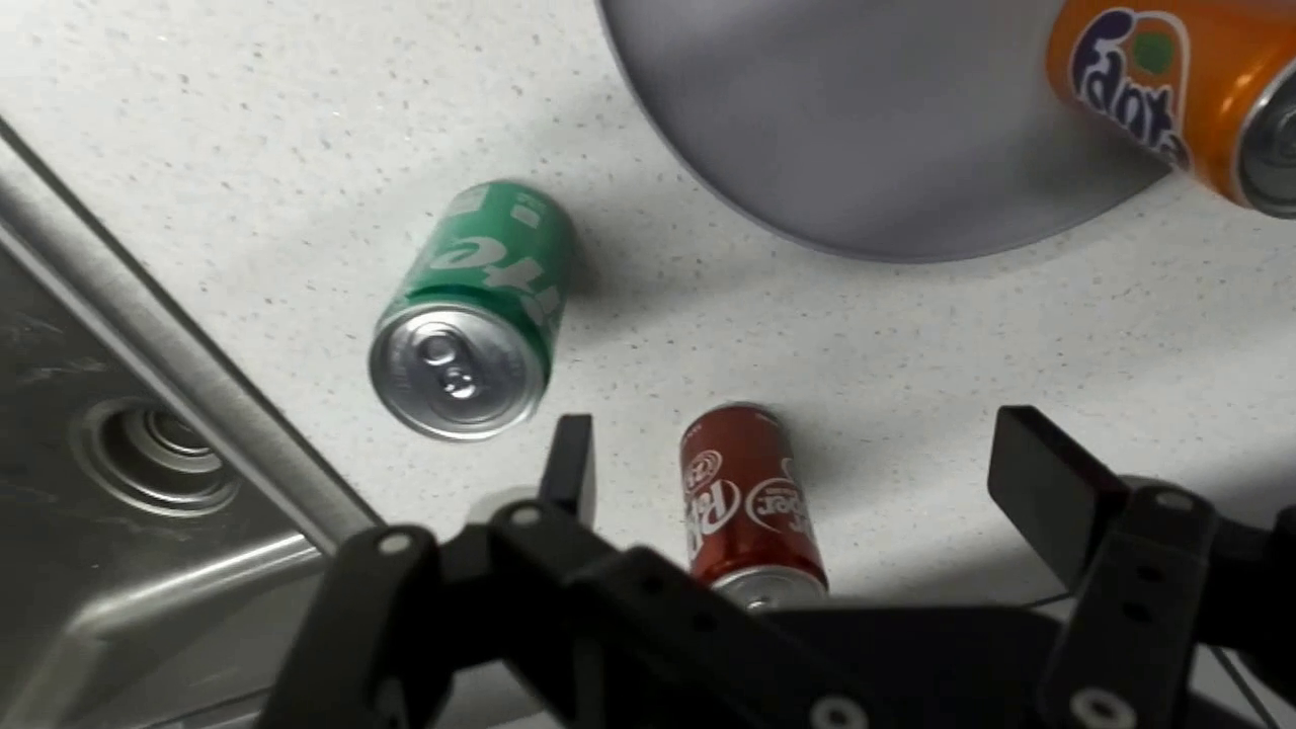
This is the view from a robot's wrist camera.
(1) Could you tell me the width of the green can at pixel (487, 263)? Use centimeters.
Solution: Roughly 5.2 cm.
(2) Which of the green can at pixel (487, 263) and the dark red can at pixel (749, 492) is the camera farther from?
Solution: That would be the dark red can.
